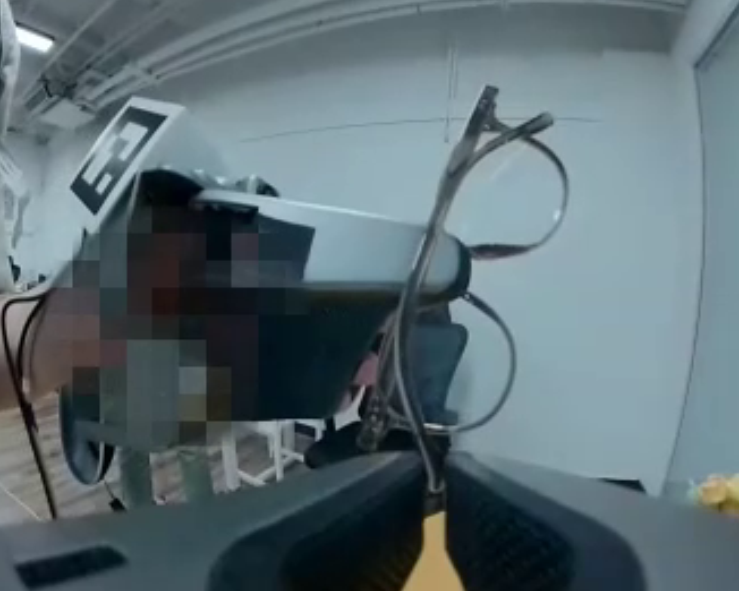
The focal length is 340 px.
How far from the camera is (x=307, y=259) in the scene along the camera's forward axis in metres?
0.12

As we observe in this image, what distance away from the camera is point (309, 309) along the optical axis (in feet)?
0.41

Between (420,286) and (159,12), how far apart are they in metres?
3.90

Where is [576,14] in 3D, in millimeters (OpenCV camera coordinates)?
(1152, -1681, 1408)

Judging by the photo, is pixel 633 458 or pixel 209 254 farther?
pixel 633 458

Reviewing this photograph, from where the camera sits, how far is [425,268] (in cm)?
11.5

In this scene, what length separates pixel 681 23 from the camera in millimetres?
998

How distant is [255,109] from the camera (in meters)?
2.46

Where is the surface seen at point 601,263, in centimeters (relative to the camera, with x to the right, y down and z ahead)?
(114.8, -15.5, 144.4)

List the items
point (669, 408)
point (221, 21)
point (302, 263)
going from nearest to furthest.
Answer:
point (302, 263) < point (669, 408) < point (221, 21)

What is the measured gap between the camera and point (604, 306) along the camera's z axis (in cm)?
144.6

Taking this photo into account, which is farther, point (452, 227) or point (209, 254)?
point (452, 227)

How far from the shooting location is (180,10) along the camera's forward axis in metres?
2.43

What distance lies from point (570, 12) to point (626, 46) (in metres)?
0.41

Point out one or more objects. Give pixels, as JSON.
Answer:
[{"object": "glasses", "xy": [434, 238]}]

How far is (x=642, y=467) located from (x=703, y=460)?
56.2 centimetres

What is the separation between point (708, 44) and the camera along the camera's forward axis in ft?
2.64

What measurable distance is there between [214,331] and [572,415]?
1.91 m
